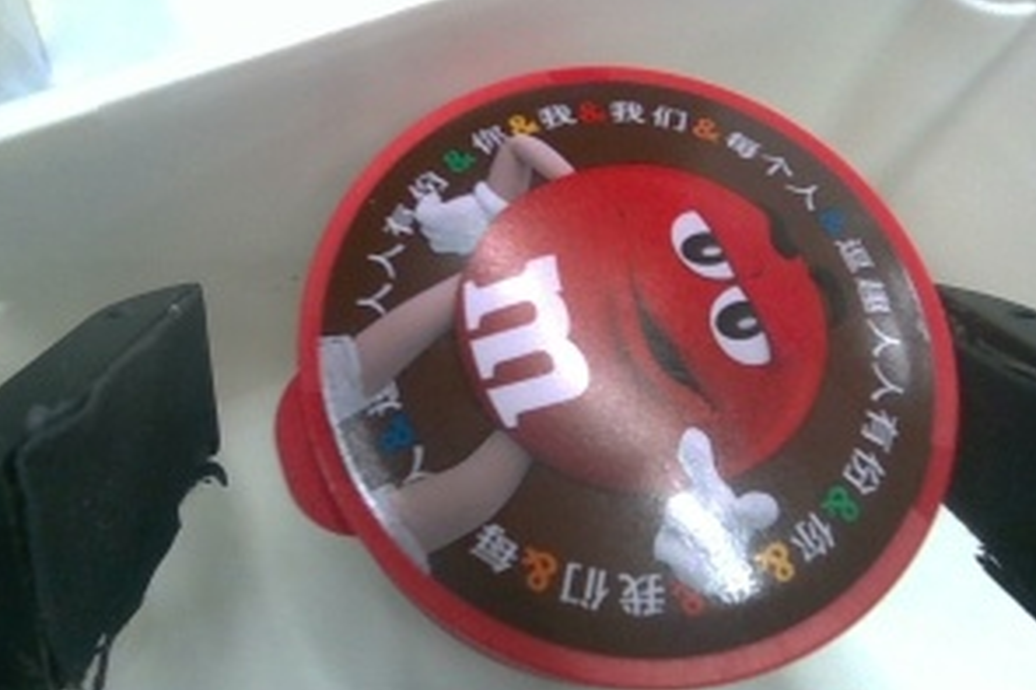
What is the distance between the camera and the red lid? Tell me briefly.
Close to 6.8 centimeters.
Test: the red lid width greater than 10 centimeters? True or false?
false
